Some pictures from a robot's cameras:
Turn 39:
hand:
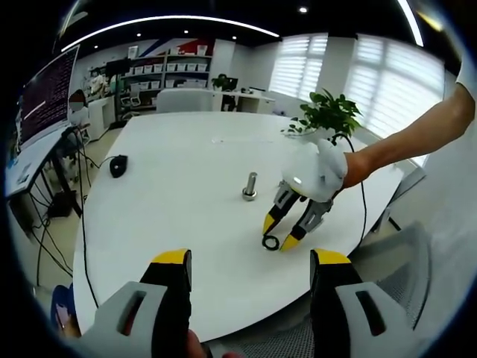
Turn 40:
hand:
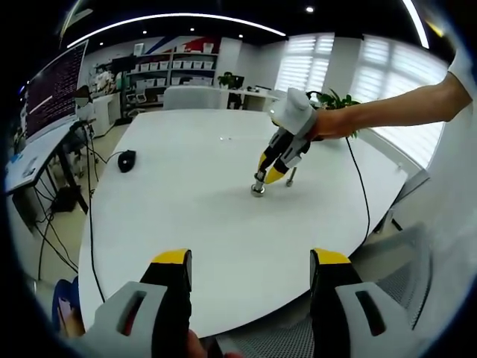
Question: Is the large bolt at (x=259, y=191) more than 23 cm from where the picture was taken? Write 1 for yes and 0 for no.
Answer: 1

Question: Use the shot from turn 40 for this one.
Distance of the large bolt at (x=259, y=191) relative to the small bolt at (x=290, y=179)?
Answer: about 11.4 cm

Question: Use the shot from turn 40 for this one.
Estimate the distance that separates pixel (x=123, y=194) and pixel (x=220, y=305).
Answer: about 31.8 cm

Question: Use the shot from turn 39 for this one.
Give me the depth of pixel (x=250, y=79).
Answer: about 438.7 cm

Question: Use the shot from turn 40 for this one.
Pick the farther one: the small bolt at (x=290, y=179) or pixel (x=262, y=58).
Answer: pixel (x=262, y=58)

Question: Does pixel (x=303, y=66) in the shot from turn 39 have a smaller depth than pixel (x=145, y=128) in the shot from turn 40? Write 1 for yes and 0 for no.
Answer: 0

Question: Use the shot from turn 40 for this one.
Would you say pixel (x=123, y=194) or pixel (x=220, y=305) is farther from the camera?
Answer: pixel (x=123, y=194)

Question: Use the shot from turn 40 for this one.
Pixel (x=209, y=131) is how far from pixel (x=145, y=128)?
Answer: about 33.0 cm

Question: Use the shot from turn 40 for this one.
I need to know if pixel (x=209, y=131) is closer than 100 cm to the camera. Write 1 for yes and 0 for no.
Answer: 1

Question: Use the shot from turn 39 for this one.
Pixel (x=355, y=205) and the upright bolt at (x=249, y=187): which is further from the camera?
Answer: pixel (x=355, y=205)

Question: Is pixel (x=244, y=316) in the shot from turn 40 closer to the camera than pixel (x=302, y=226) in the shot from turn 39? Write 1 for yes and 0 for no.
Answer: 1

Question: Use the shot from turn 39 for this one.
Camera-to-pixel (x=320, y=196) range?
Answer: about 18.3 cm

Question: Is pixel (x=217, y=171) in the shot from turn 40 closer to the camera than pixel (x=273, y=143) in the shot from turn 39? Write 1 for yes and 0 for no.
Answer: 1

